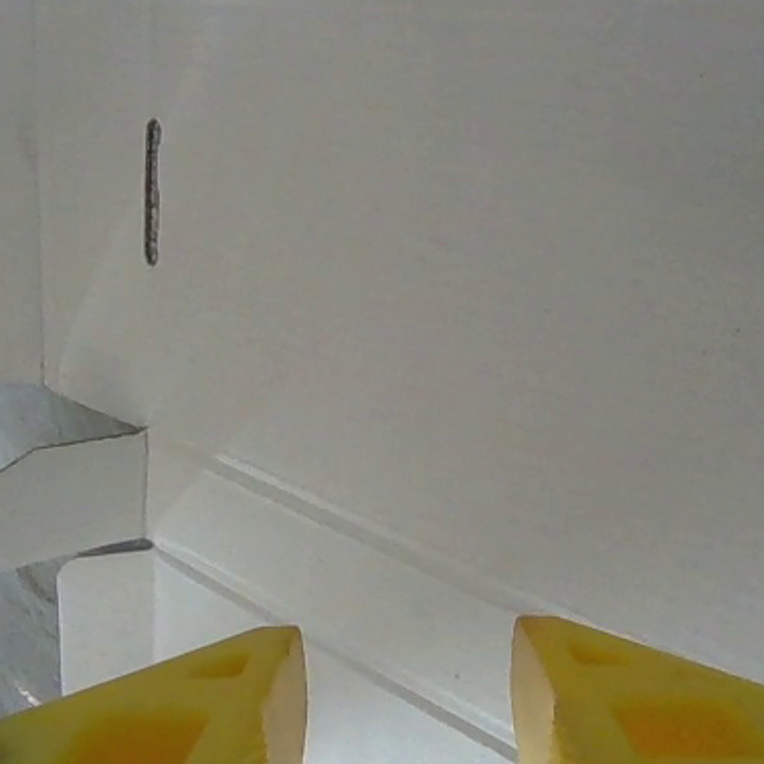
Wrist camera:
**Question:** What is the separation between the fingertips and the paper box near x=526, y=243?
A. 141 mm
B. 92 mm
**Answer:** B

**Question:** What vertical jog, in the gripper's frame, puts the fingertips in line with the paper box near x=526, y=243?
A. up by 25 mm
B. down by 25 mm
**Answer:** A

